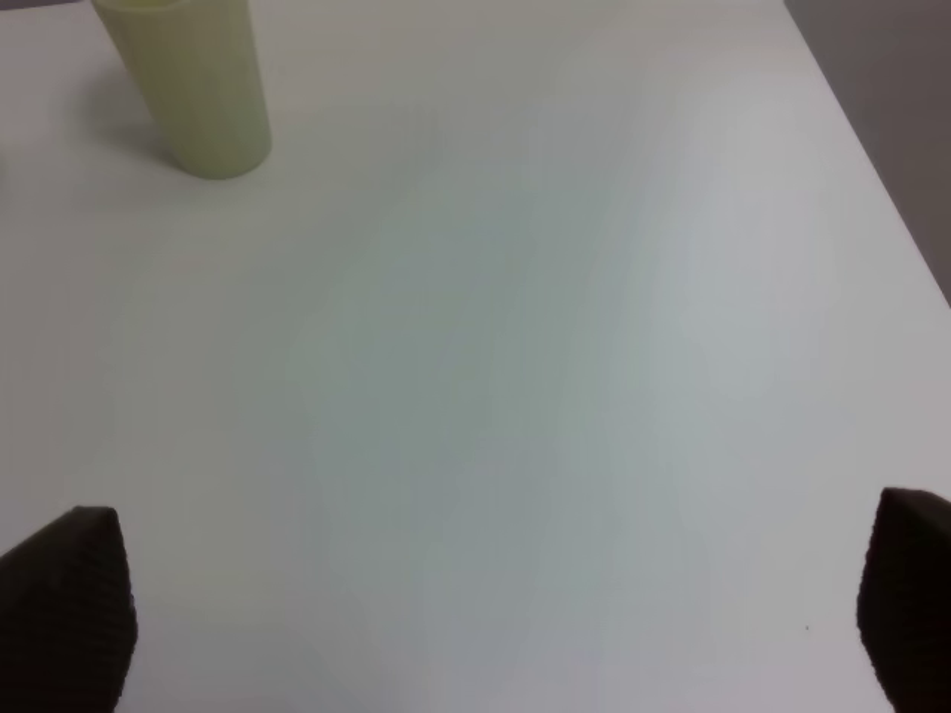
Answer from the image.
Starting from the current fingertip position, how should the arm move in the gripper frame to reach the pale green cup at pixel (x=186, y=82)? Head 13.1 cm left, 2.7 cm up and 35.9 cm forward.
